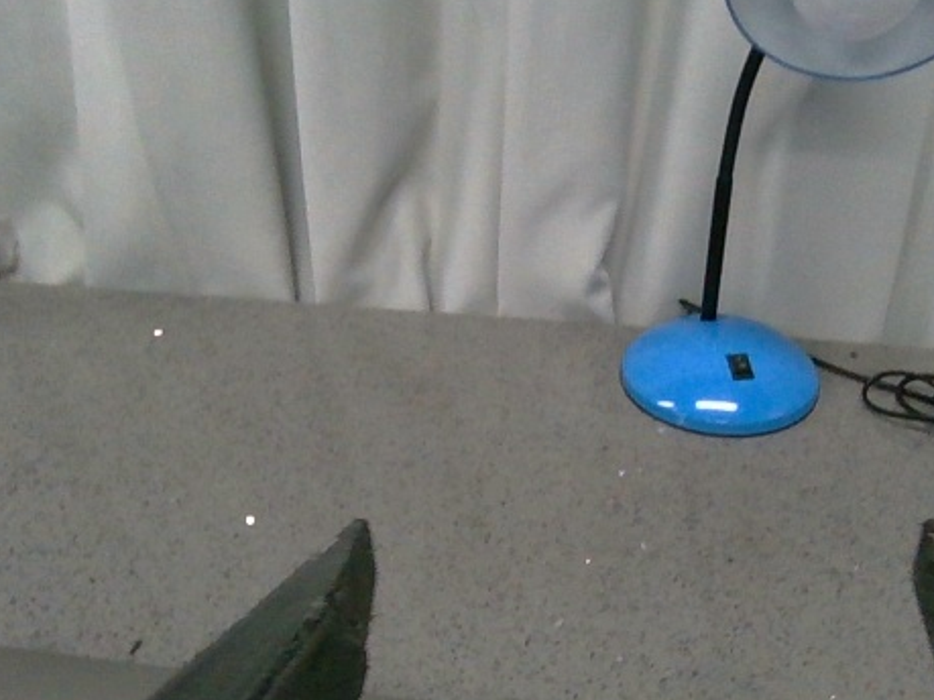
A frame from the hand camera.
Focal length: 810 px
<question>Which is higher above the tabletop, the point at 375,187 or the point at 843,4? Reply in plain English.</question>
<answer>The point at 843,4 is higher.</answer>
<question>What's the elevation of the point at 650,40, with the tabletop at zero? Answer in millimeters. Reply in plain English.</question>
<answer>Its height is 222 mm.</answer>
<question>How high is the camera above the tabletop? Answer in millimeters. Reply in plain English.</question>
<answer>The camera is at 322 mm.</answer>
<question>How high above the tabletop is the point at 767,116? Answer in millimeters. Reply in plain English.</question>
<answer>It's 177 mm up.</answer>
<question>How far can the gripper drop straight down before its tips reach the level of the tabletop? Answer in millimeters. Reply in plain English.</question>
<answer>I'd estimate 251 mm.</answer>
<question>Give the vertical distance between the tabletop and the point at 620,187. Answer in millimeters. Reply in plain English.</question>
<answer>Its height is 117 mm.</answer>
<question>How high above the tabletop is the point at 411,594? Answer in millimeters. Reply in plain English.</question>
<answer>Its height is 0 mm.</answer>
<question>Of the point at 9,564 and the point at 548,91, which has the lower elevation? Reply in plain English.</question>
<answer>The point at 9,564 is lower.</answer>
